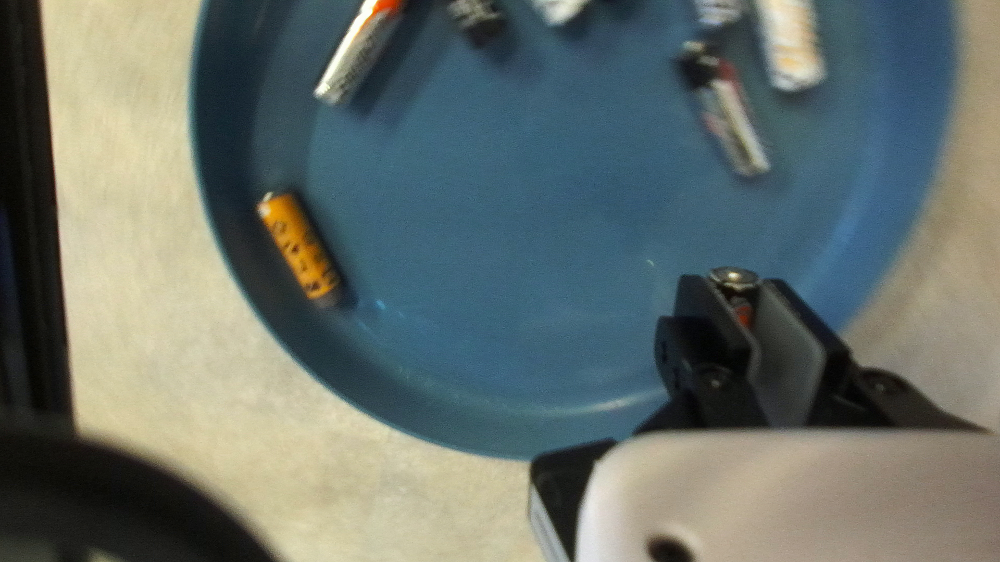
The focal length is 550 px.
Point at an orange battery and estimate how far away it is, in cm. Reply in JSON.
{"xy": [279, 209], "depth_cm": 20.6}
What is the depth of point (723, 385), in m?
0.11
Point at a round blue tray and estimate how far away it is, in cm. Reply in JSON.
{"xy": [515, 184], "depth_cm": 21.2}
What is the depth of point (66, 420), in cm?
27.8
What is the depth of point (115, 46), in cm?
19.6
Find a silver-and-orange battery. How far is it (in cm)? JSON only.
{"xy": [366, 26], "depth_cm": 17.6}
